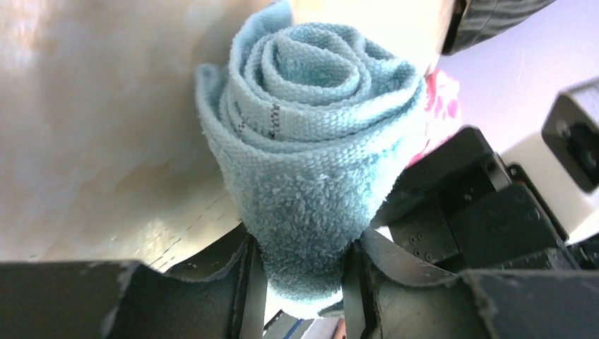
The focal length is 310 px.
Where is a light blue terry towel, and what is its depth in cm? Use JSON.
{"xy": [311, 106], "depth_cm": 7.3}
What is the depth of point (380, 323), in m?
0.064
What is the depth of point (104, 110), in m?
0.082
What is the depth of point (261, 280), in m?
0.103
